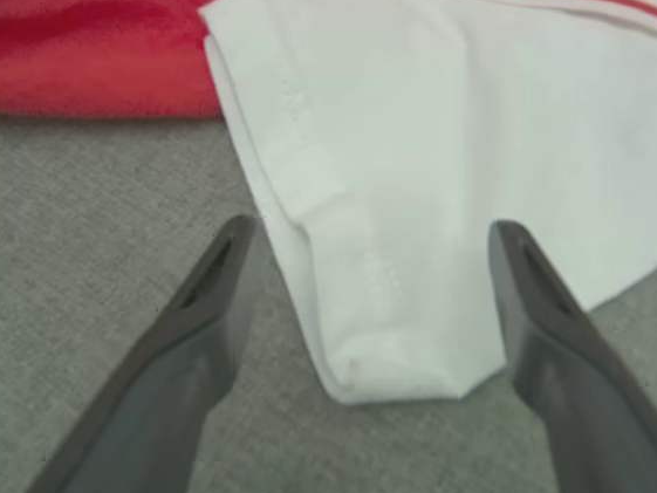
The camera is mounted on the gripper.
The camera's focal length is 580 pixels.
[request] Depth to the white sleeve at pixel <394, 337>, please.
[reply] About 11 cm
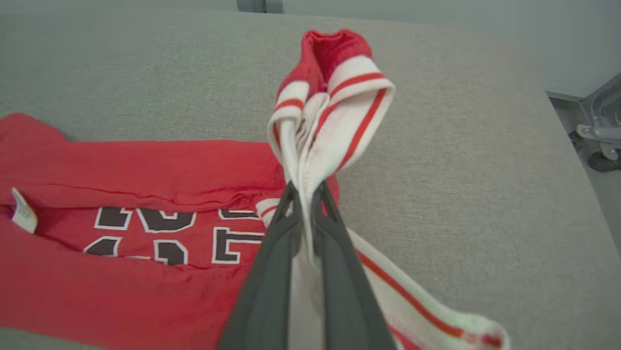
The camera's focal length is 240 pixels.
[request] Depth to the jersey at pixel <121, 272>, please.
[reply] About 16 cm
